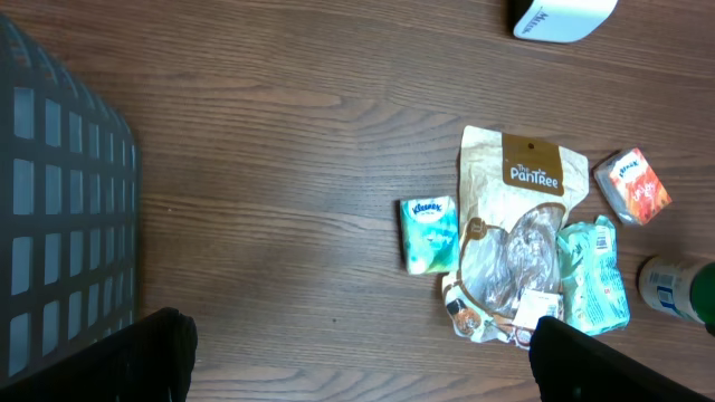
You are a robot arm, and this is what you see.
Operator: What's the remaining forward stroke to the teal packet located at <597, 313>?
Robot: Still 22.4 cm.
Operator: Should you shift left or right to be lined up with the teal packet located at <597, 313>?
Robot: Right.
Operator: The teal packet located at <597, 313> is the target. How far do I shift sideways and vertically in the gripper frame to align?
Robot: The gripper should go 25.5 cm right and 20.5 cm down.
